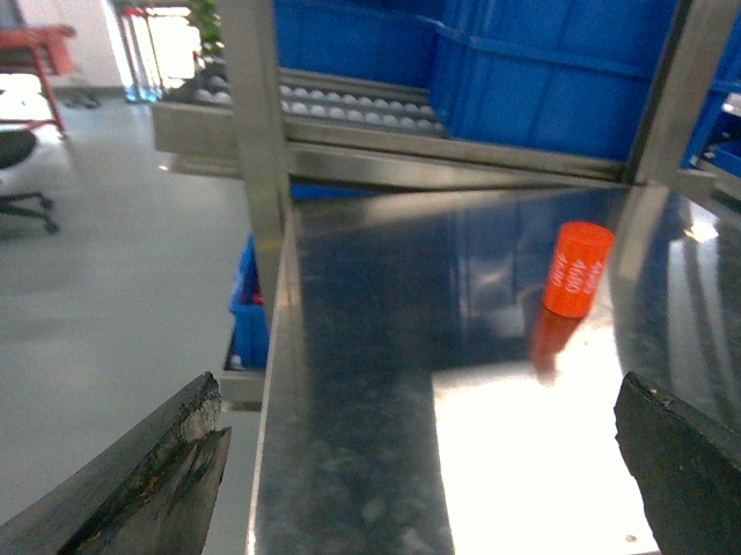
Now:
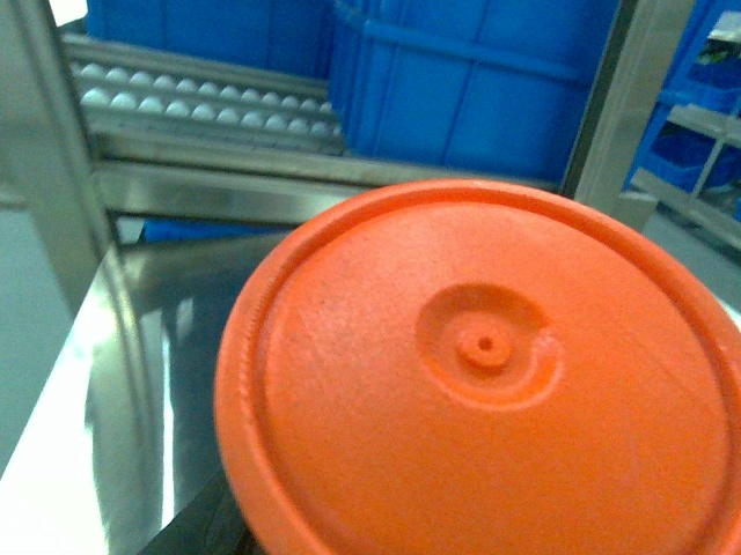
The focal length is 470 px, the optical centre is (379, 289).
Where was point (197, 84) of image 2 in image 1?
[325, 94]
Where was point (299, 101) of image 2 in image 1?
[403, 105]
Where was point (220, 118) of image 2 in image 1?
[351, 116]
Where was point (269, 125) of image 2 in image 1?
[386, 121]
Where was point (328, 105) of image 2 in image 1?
[427, 107]
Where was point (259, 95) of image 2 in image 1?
[372, 101]
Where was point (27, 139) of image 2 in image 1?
[251, 125]
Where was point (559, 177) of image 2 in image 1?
[625, 156]
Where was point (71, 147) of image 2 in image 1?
[275, 130]
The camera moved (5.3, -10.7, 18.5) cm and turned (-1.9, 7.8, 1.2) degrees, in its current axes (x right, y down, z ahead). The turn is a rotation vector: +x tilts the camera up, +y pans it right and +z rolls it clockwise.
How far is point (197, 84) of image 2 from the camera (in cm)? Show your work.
In image 1: (325, 94)
Lens distortion: small
Corrected for the turn = (325, 94) rotated by (1.9, -7.8, -1.2) degrees = (253, 72)
Shift in x = 253 − 197 = 56 px
Pixels from centre = 253 − 379 = -126 px
Depth = (focal length × move right − pixels from centre × move ahead) ÷ shift = (470 × 5.3 − (-126) × 18.5) ÷ 56 = (2491 − (-2331)) ÷ 56 = 4822 ÷ 56 = 86.1 cm
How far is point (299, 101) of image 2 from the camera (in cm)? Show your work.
In image 1: (403, 105)
Lens distortion: small
Corrected for the turn = (403, 105) rotated by (1.9, -7.8, -1.2) degrees = (335, 86)
Shift in x = 335 − 299 = 36 px
Pixels from centre = 335 − 379 = -44 px
Depth = (focal length × move right − pixels from centre × move ahead) ÷ shift = (470 × 5.3 − (-44) × 18.5) ÷ 36 = (2491 − (-814)) ÷ 36 = 3305 ÷ 36 = 91.8 cm
